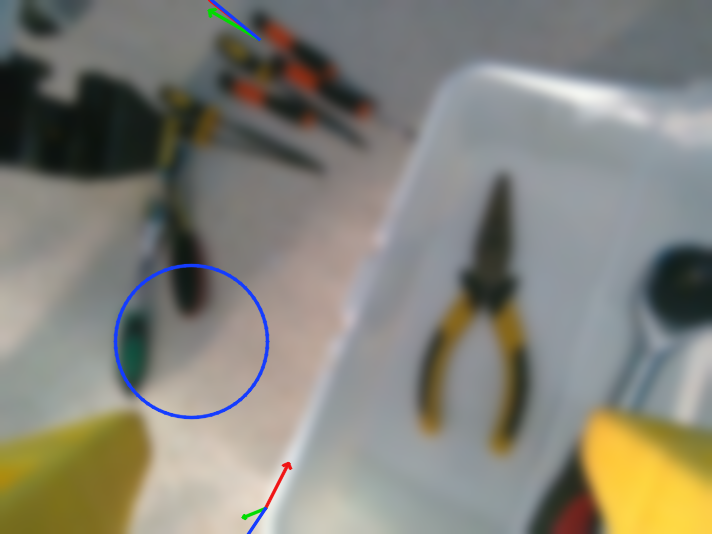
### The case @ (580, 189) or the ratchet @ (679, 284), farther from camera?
the case

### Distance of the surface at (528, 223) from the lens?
26.5 cm

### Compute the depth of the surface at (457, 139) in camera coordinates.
27.7 cm

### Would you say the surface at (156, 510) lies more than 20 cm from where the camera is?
yes

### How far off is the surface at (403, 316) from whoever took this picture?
27.3 cm

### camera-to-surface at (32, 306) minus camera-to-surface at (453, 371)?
11.4 cm

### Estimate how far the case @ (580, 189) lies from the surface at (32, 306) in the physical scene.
43.6 cm

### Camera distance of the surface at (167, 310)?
33.0 cm

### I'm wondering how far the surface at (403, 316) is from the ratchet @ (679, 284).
14.7 cm

